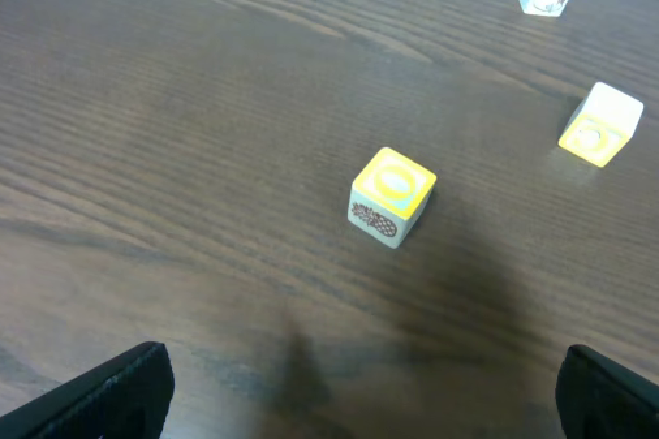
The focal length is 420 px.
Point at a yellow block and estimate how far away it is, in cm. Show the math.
Position in the image: (393, 181)
Endpoints: (367, 165), (422, 199)
Span in the image = sqrt((422 - 367)^2 + (199 - 165)^2) = 65 px
Physical span: about 3.0 cm
Depth = focal length * physical span / span in the image = 420 * 3.0 / 65 = 19.4 cm
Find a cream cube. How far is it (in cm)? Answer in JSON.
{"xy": [545, 1], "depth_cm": 31.4}
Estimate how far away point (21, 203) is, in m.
0.200
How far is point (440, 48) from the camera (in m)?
0.291
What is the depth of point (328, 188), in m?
0.223
